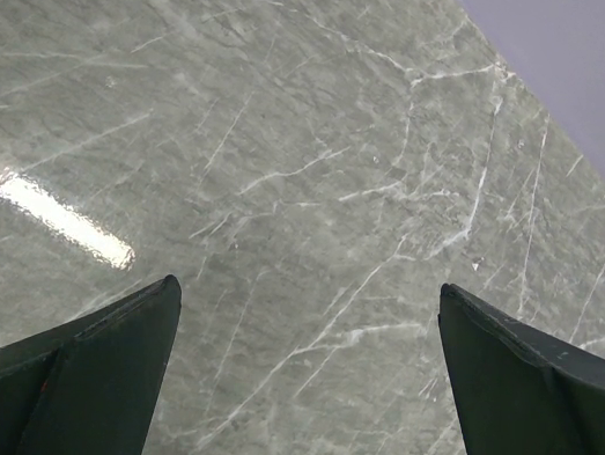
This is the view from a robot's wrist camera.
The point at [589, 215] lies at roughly 65.2 cm from the camera.
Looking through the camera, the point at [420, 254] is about 47.9 cm away.
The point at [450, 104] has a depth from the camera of 53.8 cm.
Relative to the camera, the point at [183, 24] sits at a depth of 39.0 cm.
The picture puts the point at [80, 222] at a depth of 33.0 cm.
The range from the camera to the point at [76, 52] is 34.6 cm.
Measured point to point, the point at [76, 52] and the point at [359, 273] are 29.7 cm apart.
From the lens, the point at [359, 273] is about 43.7 cm away.
